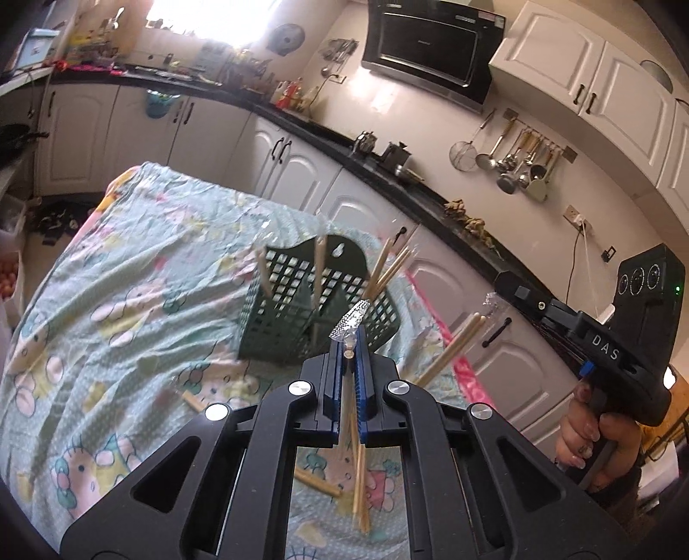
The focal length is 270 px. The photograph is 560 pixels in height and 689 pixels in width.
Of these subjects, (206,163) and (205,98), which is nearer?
(205,98)

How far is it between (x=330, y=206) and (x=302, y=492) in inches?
38.47

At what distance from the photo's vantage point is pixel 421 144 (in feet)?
4.280

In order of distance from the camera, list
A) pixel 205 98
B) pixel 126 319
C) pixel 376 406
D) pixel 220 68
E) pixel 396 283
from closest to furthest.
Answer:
1. pixel 376 406
2. pixel 126 319
3. pixel 396 283
4. pixel 205 98
5. pixel 220 68

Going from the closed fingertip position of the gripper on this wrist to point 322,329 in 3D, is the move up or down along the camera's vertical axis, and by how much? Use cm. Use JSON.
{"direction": "down", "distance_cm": 2.7}

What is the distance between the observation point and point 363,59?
1322 millimetres

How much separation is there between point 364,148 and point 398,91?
53.2cm

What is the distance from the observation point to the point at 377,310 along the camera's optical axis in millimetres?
358

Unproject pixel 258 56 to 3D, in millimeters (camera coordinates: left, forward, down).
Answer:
(629, 1387, -1604)

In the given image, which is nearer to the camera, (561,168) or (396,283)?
(396,283)

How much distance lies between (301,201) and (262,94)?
3.650 ft

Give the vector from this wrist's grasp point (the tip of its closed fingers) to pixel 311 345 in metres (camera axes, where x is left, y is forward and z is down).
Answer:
(0.039, 0.185, 0.051)

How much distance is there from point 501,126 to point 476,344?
108.6cm

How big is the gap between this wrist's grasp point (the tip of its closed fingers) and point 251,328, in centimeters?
17.0

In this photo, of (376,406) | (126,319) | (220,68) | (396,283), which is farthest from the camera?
(220,68)

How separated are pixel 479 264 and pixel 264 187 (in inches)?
42.62

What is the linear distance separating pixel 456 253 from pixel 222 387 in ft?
2.384

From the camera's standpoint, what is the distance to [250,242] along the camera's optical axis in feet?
1.590

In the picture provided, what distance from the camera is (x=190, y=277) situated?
34.2 centimetres

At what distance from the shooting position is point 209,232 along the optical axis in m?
0.443

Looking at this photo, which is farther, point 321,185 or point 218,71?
point 218,71

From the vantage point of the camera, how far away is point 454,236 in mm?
745

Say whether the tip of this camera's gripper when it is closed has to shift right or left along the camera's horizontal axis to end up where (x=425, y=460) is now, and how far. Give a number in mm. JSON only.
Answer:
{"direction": "right", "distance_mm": 19}

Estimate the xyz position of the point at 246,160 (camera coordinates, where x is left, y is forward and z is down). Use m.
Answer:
(0.563, 1.355, -0.659)

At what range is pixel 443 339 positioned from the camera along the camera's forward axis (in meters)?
0.561

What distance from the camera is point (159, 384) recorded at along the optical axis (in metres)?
0.202

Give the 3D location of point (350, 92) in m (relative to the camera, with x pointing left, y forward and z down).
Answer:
(-0.045, 1.521, -1.251)
